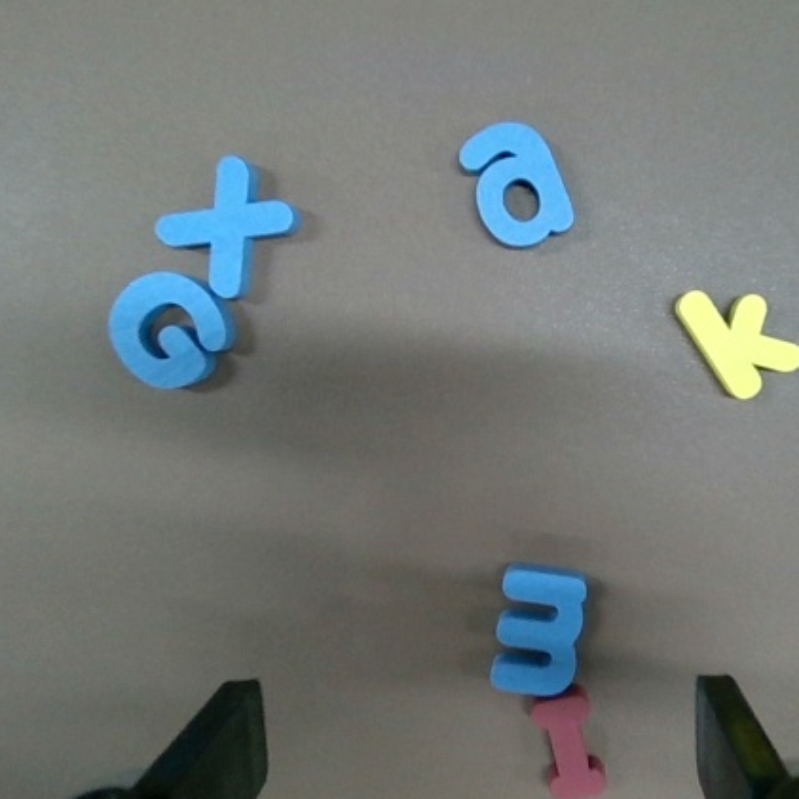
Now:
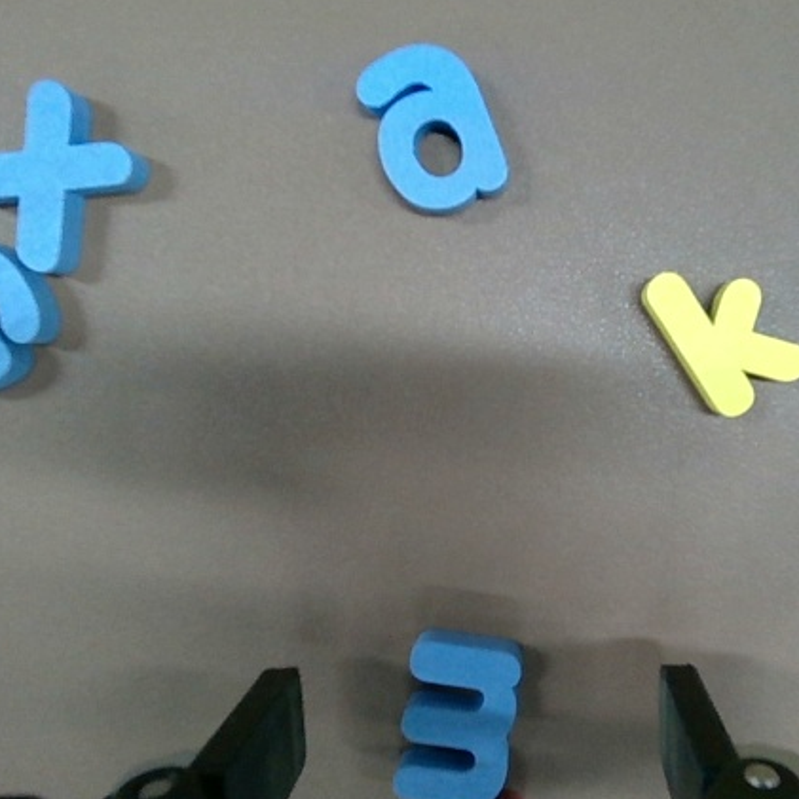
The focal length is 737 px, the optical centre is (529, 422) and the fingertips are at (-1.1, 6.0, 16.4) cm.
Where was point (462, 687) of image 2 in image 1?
[542, 604]
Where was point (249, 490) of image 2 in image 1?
[378, 458]
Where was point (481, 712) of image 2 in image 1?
[556, 623]
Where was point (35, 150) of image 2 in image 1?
[222, 208]
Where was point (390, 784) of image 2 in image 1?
[487, 677]
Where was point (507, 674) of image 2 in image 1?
[576, 595]
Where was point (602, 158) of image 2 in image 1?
[645, 202]
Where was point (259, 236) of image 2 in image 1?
[384, 266]
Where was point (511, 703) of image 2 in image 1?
[579, 616]
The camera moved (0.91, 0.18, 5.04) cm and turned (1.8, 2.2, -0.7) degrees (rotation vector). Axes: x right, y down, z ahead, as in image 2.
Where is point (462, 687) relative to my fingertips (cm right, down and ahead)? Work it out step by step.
Same point in image 1: (542, 604)
Lens distortion: small
With the camera's turn undone = (542, 604) rotated by (-1.8, -2.2, 0.7) degrees = (511, 629)
Disparity in y = 629 - 687 = -58 px
Pixels from centre = 629 - 422 = 207 px
Depth = (focal length * move down - pixels from centre * move ahead) / disparity = (737 * 0.18 - 207 * 5.04) / (-58) = (132.66 - 1043.28) / (-58) = -910.62 / (-58) = 15.7 cm
Right of the camera = (x - centre x) * depth / focal length = (462 - 529) * 15.7 / 737 = -1.4 cm
Down from the camera = (y - centre y) * depth / focal length = (687 - 422) * 15.7 / 737 = 5.6 cm
From the fingertips = (right, down, depth) - fingertips = (-1.4, 5.6, 15.7) - (-1.1, 6.0, 16.4) = (-0.3, -0.4, -0.7) cm
Between the fingers? yes
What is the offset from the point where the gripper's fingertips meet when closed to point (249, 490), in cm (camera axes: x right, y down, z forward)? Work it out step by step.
Same point in image 1: (378, 458)
Lens distortion: small
With the camera's turn undone = (378, 458) rotated by (-1.8, -2.2, 0.7) degrees = (347, 480)
Disparity in x = 347 - 249 = 98 px
Pixels from centre = 347 - 529 = -182 px
Depth = (focal length * move right - pixels from centre * move ahead) / disparity = (737 * 0.91 - (-182) * 5.04) / 98 = (670.67 - (-917.28)) / 98 = 1587.95 / 98 = 16.2 cm
Right of the camera = (x - centre x) * depth / focal length = (249 - 529) * 16.2 / 737 = -6.2 cm
Down from the camera = (y - centre y) * depth / focal length = (490 - 422) * 16.2 / 737 = 1.5 cm
From the fingertips = (right, down, depth) - fingertips = (-6.2, 1.5, 16.2) - (-1.1, 6.0, 16.4) = (-5.1, -4.5, -0.2) cm
Between the fingers? no
